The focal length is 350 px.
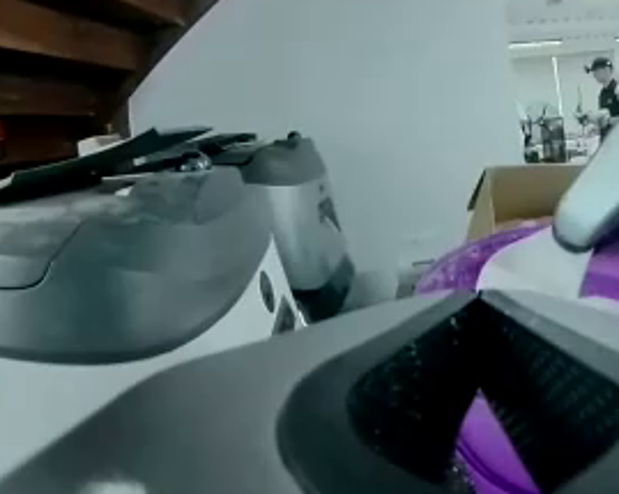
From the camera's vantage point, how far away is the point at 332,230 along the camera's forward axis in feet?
3.78

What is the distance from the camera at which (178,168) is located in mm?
434

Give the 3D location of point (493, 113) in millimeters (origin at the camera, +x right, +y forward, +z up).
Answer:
(713, 1192, 513)

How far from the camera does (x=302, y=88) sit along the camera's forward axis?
1.31 m

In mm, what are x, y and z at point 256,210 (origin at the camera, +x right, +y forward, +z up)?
(-79, 557, 52)

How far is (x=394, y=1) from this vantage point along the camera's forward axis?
1.10 metres

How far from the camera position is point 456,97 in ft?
3.93

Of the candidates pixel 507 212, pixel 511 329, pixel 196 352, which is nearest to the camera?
pixel 511 329

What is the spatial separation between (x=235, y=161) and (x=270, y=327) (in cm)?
55.7

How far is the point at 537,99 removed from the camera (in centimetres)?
336.9

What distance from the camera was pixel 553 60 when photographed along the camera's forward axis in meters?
3.09

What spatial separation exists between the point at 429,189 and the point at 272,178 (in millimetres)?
719

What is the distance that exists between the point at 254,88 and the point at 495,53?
99.6 centimetres

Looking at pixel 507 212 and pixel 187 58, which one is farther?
pixel 187 58

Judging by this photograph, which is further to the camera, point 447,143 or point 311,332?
point 447,143

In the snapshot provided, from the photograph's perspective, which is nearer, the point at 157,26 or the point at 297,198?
the point at 297,198

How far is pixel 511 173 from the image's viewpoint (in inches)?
31.74

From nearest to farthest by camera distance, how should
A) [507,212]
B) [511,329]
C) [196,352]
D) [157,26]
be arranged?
[511,329]
[196,352]
[507,212]
[157,26]

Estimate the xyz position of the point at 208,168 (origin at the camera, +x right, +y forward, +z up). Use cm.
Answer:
(-12.4, 44.6, 8.8)

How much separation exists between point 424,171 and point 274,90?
680mm

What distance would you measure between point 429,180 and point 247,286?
1.11m

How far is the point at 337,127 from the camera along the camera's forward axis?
1.34 metres
